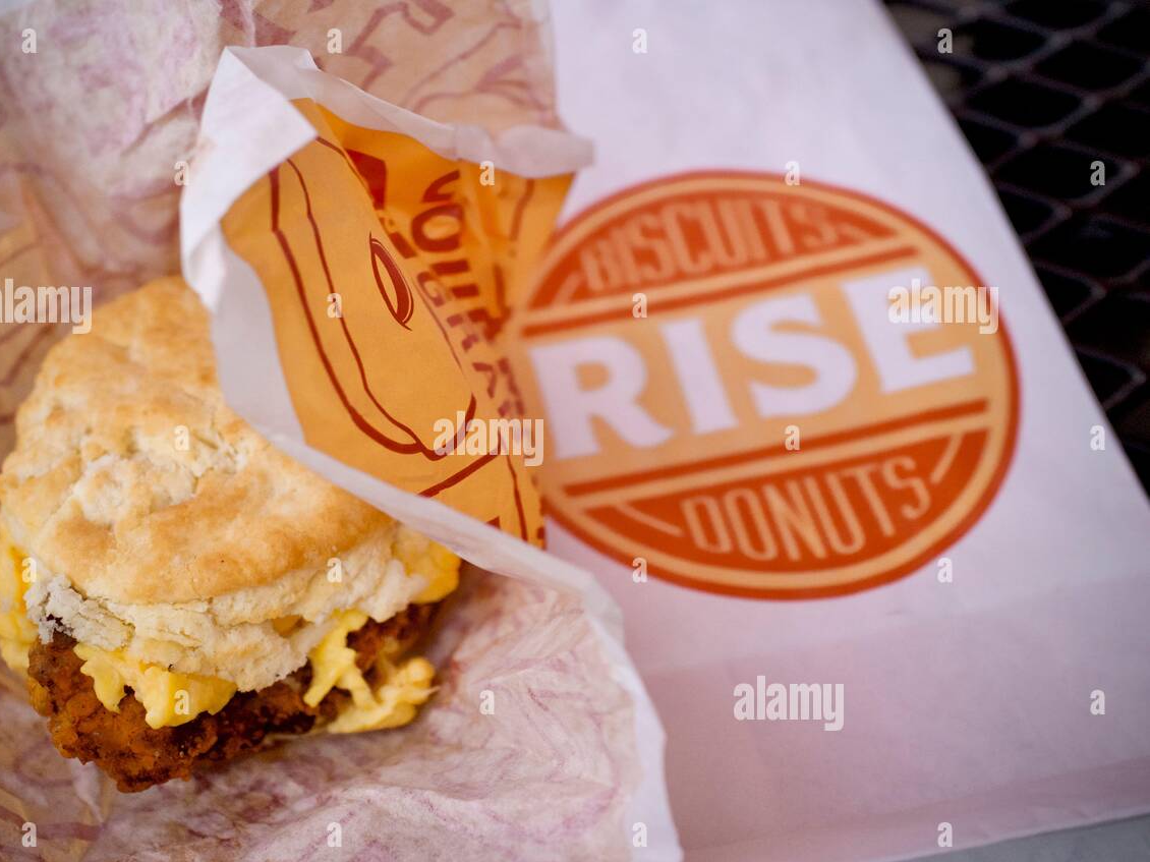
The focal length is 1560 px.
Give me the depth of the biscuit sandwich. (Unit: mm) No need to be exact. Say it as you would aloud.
Three hundred seven millimetres.
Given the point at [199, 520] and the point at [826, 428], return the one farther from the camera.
The point at [826, 428].
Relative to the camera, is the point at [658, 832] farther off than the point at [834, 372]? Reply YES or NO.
NO.
